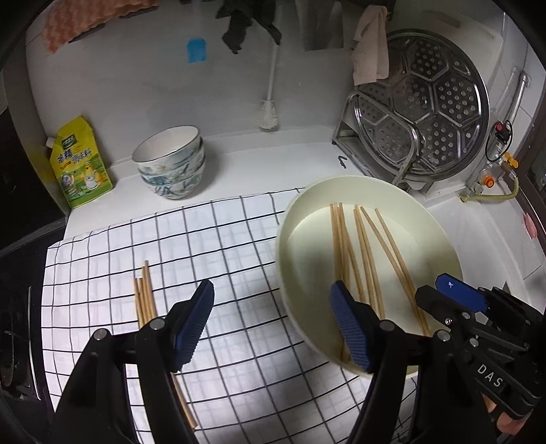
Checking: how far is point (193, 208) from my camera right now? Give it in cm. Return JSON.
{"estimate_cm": 31}
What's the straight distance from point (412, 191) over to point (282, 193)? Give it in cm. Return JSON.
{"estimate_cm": 30}
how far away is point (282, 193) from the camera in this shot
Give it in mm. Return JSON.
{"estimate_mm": 338}
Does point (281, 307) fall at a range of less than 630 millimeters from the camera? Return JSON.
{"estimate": true}
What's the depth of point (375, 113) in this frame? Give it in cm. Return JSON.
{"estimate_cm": 36}
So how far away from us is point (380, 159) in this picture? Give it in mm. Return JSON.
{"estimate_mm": 382}
